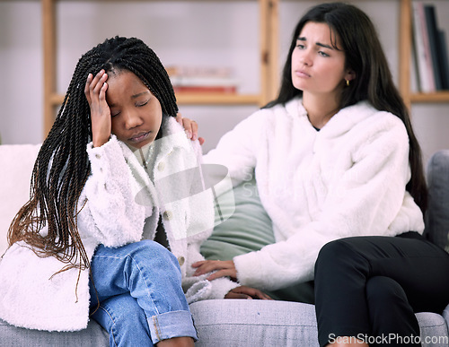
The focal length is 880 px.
Which is farther out, the white fleece jacket at pixel (x=319, y=183) or point (x=81, y=117)?
Answer:
It's the white fleece jacket at pixel (x=319, y=183).
Which is farther out, the green cushion at pixel (x=240, y=225) or point (x=55, y=33)?
Answer:
It's point (x=55, y=33).
Which is farther out, point (x=141, y=27) or point (x=4, y=221)?
Answer:
It's point (x=141, y=27).
How far are the green cushion at pixel (x=240, y=225) and the white fleece jacket at pixel (x=319, y=183) from each other?
Answer:
Roughly 23 centimeters.
Can you measure point (x=55, y=33) to point (x=81, y=117)?
Answer:
Estimated: 138 centimeters.
